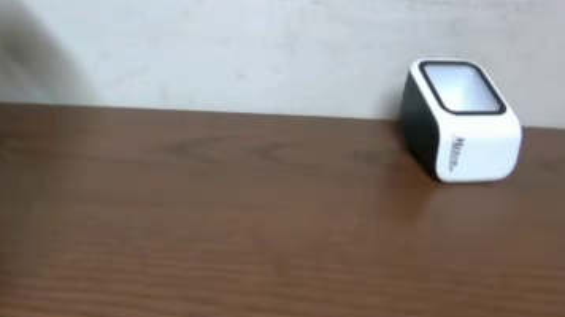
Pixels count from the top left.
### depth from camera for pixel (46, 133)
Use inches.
20.7 inches.

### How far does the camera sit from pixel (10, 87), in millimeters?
572 millimeters.

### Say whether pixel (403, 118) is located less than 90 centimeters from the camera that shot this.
Yes.

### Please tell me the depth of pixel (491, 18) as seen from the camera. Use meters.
0.590 meters.

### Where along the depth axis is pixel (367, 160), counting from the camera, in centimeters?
53.7 centimeters.

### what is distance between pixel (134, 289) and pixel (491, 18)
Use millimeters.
480 millimeters.

